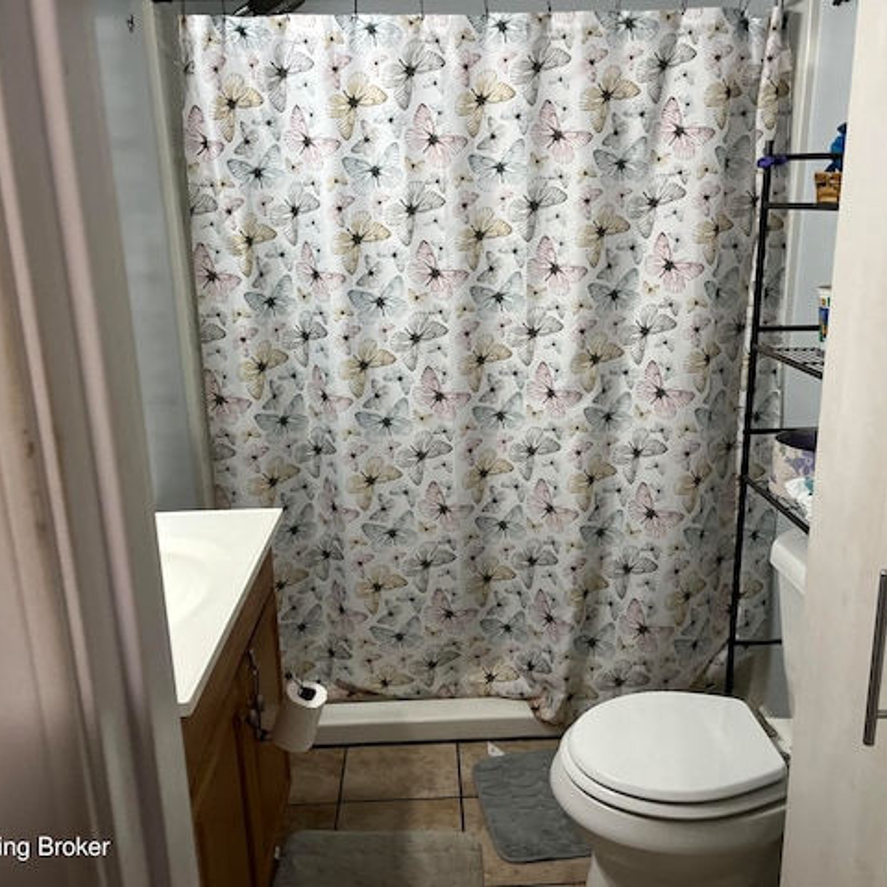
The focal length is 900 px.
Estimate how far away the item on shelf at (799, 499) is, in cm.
173.0
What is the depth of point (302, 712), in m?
1.696
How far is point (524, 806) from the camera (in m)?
2.182
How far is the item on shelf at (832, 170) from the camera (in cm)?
174.5
